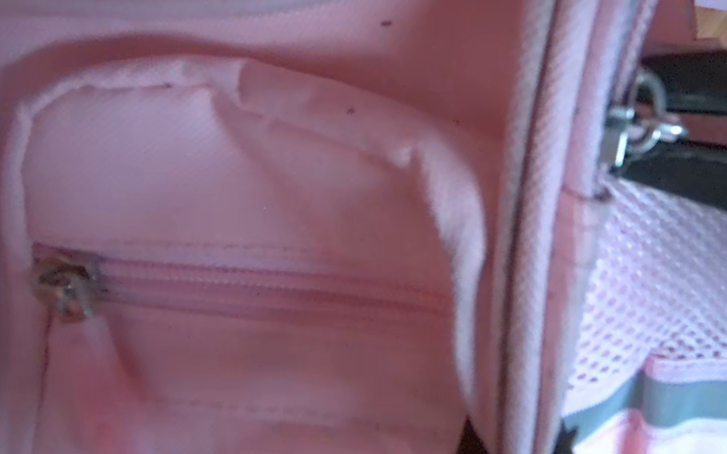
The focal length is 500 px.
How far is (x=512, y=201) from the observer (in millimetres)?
63

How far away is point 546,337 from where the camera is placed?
0.217 ft

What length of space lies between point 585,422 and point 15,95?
12.0cm

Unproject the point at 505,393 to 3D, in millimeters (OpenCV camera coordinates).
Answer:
(20, 21, 70)

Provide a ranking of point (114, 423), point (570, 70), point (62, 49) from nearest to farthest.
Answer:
point (570, 70) < point (62, 49) < point (114, 423)

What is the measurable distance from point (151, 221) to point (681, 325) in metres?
0.103

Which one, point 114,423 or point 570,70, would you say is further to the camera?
point 114,423

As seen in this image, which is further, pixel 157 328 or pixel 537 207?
pixel 157 328

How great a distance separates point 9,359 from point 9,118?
0.140 ft

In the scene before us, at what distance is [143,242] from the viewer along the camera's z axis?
0.106 m

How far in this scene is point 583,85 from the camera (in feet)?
0.178

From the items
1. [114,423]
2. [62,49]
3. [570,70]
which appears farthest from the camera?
[114,423]

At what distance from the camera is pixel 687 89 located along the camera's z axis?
63 mm

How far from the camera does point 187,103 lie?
0.093 m

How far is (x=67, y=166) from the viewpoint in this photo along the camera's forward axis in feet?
0.337

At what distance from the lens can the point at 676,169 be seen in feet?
0.215

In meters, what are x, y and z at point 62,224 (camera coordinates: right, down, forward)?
(-0.050, -0.002, 0.108)

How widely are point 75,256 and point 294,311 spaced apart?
39 mm

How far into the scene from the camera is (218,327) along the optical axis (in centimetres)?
11.2

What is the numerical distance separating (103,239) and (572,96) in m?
0.087

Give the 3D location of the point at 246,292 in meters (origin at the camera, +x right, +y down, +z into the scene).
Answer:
(-0.020, 0.011, 0.107)

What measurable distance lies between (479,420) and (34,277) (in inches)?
3.29
